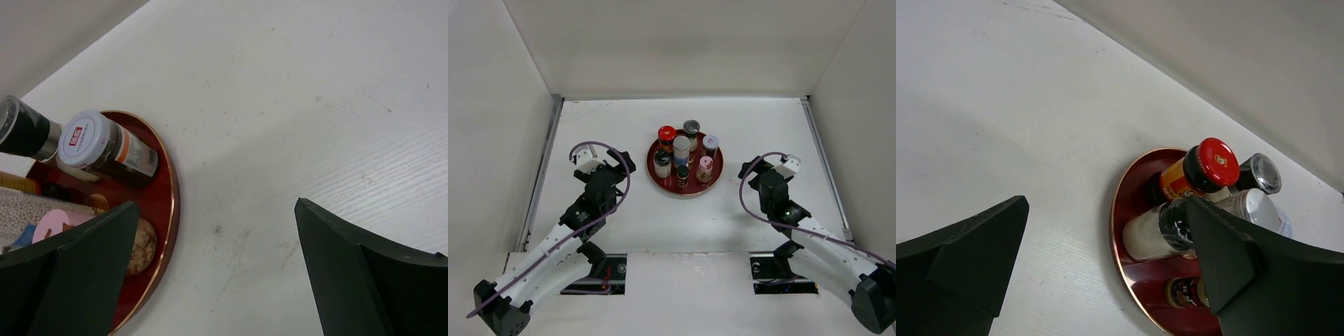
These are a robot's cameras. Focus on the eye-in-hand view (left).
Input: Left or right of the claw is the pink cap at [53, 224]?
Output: Left.
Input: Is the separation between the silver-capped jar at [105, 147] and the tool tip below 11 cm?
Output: No.
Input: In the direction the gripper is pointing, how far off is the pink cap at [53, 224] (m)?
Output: 0.033 m.
